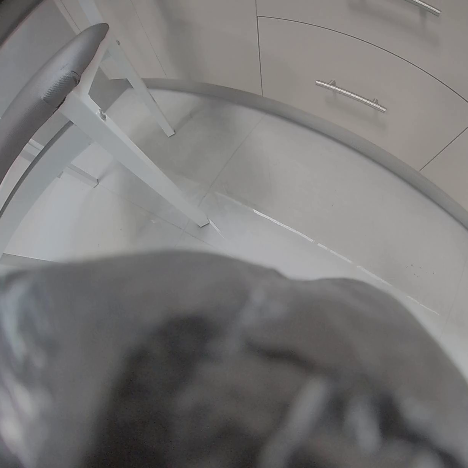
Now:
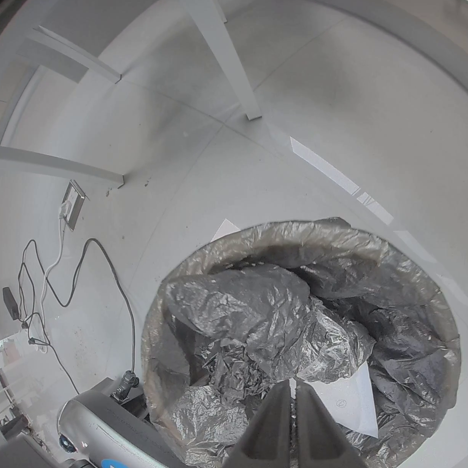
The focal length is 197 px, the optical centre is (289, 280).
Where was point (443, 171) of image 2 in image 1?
[345, 233]
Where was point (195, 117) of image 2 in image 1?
[162, 225]
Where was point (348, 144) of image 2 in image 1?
[270, 234]
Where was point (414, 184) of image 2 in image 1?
[322, 251]
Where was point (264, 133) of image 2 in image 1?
[212, 235]
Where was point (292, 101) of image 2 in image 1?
[228, 208]
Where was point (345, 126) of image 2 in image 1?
[266, 220]
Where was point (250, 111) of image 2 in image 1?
[198, 220]
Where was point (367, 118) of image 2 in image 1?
[281, 210]
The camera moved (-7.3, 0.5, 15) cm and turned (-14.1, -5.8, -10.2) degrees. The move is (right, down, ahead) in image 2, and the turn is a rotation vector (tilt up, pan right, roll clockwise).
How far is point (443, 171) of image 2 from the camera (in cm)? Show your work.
Match in image 1: (345, 233)
Lens distortion: too large to triangulate
Depth ≈ 29.3 cm
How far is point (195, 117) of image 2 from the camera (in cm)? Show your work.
Match in image 1: (162, 225)
Lens distortion: too large to triangulate
Depth ≈ 30.3 cm
